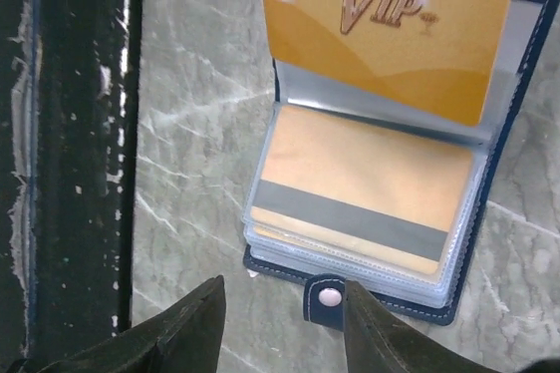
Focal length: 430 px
Input: Looking at this frame, should the TCP go left to align with the gold card at (406, 49)? Yes or no?
Output: no
Input: what is distance of the gold card at (406, 49) to the camera
Measure in millimeters.
Output: approx. 123 mm
